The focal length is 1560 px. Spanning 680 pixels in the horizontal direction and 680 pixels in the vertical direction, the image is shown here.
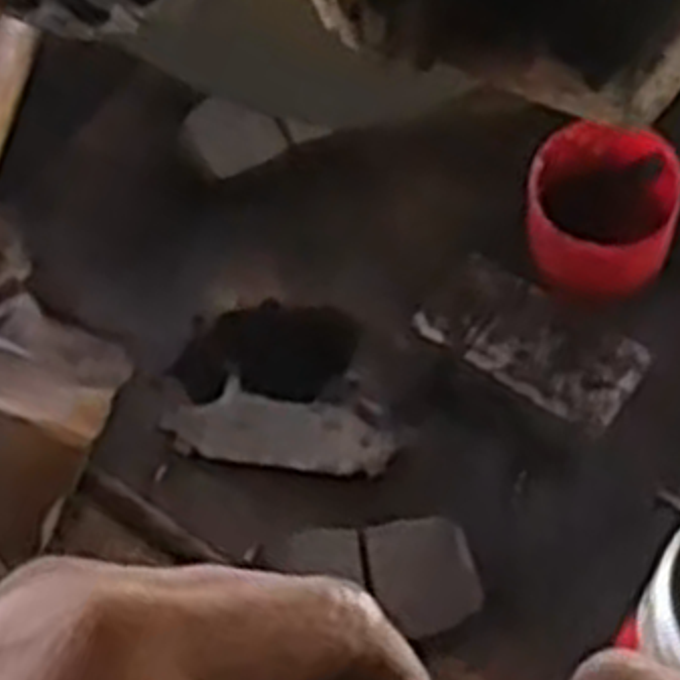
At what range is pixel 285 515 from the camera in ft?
2.13

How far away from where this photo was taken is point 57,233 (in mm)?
732

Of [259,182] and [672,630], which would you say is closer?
[672,630]

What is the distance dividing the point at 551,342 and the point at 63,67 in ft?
0.91

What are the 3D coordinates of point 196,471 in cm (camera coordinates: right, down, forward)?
(-6.1, 5.6, 66.3)

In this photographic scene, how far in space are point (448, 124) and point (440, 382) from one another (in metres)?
0.12

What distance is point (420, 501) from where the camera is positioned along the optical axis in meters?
0.66

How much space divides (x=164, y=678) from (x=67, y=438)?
0.42 metres

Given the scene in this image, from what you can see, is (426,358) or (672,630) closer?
(672,630)

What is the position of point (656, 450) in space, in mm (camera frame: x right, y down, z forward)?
(133, 47, 661)

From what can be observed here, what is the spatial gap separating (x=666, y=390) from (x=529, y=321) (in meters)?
0.07

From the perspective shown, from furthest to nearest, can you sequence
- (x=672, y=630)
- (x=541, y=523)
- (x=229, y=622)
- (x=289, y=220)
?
(x=289, y=220)
(x=541, y=523)
(x=672, y=630)
(x=229, y=622)

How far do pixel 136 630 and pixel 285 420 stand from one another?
42.3 cm

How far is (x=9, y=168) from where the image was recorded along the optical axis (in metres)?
0.73

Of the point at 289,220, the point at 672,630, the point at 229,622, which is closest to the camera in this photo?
the point at 229,622

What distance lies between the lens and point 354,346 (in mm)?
693

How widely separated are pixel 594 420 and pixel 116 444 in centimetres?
20.5

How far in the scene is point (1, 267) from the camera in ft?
2.30

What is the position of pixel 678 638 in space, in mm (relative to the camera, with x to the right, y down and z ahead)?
(94, 83, 437)

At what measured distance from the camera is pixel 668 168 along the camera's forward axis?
67.7cm

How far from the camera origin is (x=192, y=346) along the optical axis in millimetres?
694

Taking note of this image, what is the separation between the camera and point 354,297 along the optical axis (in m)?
0.71
